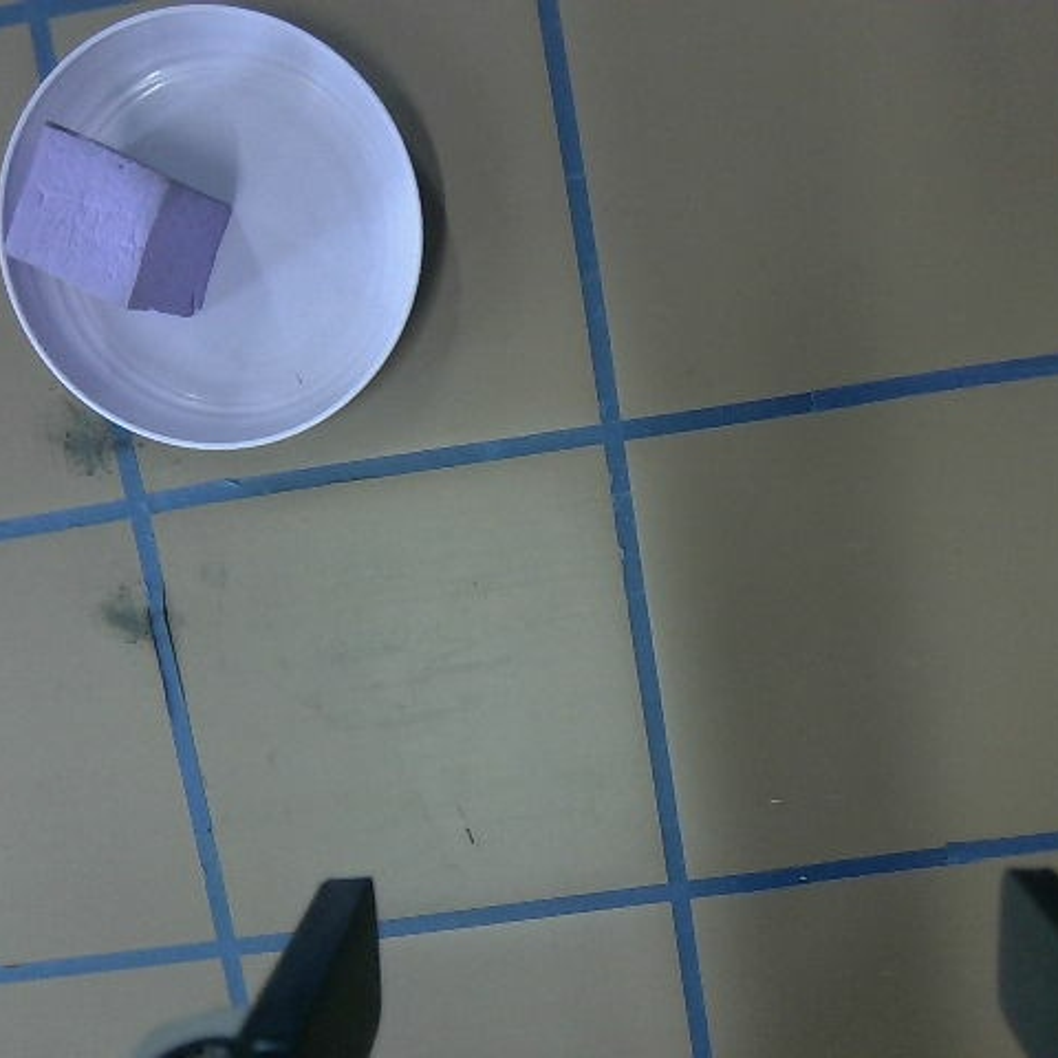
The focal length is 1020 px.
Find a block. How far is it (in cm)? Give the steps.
Pixel: (102, 221)
Edge pixels: (87, 292), (145, 166)
Size in pixels = √((145 − 87)² + (292 − 166)²) = 139 px
Physical size ≈ 5.9 cm
Depth = focal length × physical size / size in pixels = 1020 × 5.9 / 139 = 43.3 cm
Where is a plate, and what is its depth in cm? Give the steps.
Pixel: (225, 98)
Edge pixels: (4, 278), (412, 176)
Size in pixels = √((412 − 4)² + (278 − 176)²) = 421 px
Physical size ≈ 19.7 cm
Depth = focal length × physical size / size in pixels = 1020 × 19.7 / 421 = 47.7 cm
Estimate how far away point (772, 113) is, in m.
0.48
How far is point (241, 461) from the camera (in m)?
0.51
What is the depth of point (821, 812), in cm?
52.0
